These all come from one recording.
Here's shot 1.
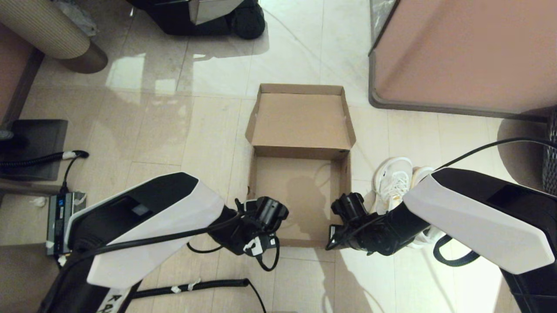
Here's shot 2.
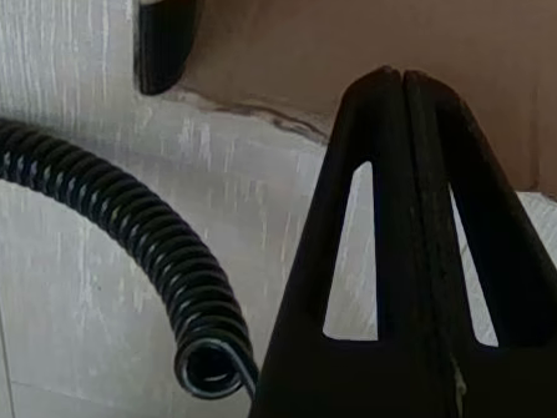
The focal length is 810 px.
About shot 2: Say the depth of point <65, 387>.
47.9 cm
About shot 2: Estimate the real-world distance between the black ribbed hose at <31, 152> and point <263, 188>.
8.9 cm
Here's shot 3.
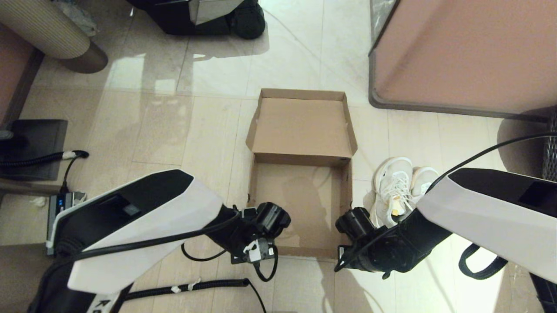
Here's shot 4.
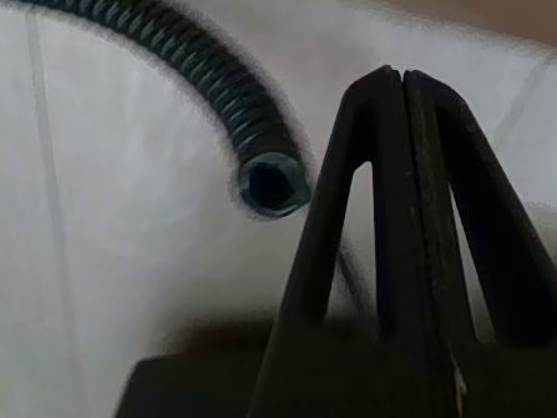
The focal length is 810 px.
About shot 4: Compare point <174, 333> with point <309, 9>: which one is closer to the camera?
point <309, 9>
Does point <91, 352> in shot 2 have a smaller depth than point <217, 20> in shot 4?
no
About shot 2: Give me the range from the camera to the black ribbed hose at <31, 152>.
30.4 cm
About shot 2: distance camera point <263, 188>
32.6 cm
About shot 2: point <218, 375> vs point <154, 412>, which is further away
point <154, 412>
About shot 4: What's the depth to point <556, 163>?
33.9 cm
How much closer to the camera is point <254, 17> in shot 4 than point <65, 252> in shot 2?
6.9 cm
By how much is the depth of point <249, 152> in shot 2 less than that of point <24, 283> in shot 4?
23.8 cm
